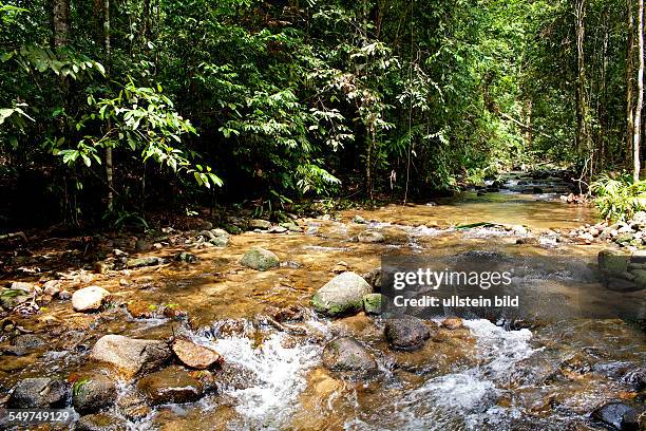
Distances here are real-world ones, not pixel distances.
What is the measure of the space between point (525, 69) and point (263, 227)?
14.9 metres

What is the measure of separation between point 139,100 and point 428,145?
316 inches

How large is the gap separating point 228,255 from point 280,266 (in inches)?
38.3

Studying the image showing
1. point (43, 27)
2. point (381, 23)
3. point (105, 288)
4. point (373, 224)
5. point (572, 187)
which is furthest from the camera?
point (572, 187)

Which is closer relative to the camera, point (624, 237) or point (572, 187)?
point (624, 237)

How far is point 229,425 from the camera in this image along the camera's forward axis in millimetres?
2906

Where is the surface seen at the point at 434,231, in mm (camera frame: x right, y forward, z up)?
(2175, 8477, -320)

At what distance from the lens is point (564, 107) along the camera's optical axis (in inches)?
708

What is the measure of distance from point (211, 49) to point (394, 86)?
527 centimetres

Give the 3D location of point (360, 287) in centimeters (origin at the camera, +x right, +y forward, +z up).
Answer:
(41, 471, -78)

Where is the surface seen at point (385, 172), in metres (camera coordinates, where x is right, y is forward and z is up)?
(1.86, 12.88, 1.27)

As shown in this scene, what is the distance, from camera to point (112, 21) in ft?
25.0

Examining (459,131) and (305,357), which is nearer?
(305,357)

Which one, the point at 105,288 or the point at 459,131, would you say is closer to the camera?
the point at 105,288

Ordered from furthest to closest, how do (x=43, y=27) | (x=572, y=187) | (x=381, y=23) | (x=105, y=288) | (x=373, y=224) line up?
(x=572, y=187), (x=381, y=23), (x=373, y=224), (x=43, y=27), (x=105, y=288)

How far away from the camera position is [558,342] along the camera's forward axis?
3.90 metres

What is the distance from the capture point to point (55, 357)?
346 centimetres

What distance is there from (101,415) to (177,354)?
692 millimetres

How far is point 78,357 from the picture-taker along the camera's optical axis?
3469mm

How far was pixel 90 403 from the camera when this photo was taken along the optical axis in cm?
292

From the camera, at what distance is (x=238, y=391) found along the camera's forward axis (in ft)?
10.8

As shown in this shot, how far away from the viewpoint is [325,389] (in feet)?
10.8

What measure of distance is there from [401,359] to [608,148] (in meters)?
17.1
